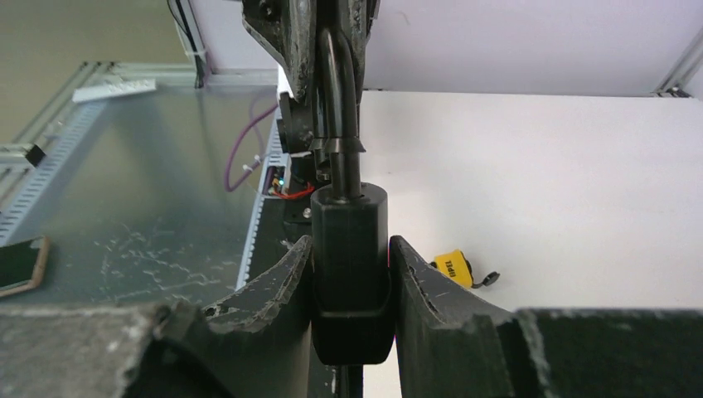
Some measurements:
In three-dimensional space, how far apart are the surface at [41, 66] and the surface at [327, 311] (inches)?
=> approximately 50 inches
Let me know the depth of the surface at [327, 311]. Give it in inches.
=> approximately 4 inches
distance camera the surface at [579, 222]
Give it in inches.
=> approximately 21 inches
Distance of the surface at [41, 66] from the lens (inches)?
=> approximately 38 inches
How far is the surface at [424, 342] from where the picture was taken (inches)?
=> approximately 3 inches
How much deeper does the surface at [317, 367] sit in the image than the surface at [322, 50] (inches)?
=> approximately 11 inches
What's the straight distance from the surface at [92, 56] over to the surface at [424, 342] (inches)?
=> approximately 40 inches
